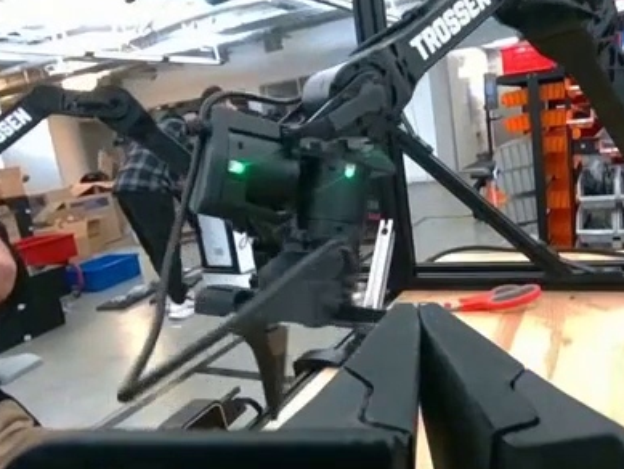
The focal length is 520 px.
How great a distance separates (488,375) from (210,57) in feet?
17.438

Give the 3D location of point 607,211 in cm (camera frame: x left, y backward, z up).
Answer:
(-128.1, -211.2, 10.1)

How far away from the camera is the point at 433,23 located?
15.99 inches

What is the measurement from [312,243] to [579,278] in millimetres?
439

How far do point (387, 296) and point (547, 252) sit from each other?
0.230 meters

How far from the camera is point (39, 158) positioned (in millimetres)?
4590

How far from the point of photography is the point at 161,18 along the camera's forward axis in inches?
191.52

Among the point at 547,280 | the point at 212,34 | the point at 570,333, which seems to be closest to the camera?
the point at 570,333

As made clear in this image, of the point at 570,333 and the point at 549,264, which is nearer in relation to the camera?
the point at 570,333

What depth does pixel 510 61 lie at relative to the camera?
8.129ft

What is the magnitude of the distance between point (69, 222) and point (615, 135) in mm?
4556

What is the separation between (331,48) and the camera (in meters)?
4.853

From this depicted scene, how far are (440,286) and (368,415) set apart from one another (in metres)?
0.705

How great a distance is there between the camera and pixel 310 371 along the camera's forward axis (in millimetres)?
559

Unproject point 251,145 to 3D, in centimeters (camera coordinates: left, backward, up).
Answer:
(4.1, -36.6, 6.2)

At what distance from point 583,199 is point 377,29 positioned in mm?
1867

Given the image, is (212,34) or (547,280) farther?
(212,34)

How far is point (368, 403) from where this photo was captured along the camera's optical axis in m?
0.063

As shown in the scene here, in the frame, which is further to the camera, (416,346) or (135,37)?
(135,37)

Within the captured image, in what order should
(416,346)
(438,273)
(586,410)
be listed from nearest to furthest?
(586,410) → (416,346) → (438,273)

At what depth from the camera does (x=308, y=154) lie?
1.237 ft

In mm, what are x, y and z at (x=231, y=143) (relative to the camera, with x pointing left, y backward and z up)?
(54, -360, 62)

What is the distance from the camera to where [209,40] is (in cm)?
494.6
